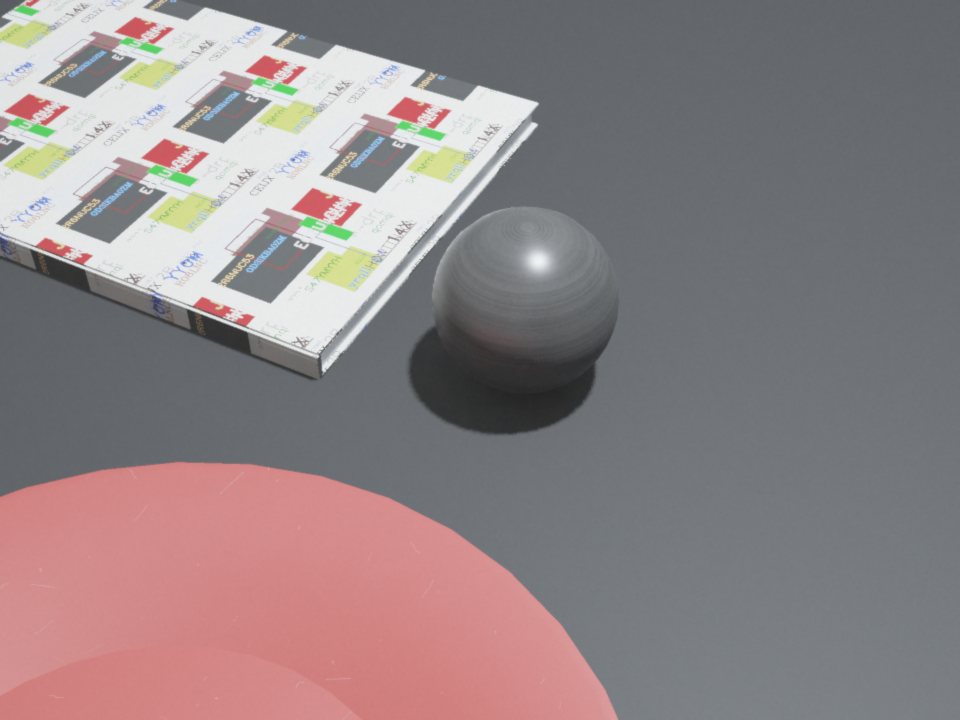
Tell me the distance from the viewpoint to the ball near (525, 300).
About 36.8 centimeters
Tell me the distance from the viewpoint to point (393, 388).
About 40.9 centimeters
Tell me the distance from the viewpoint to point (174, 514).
About 35.5 centimeters
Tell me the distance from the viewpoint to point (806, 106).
About 52.1 centimeters
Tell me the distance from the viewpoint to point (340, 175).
About 47.1 centimeters
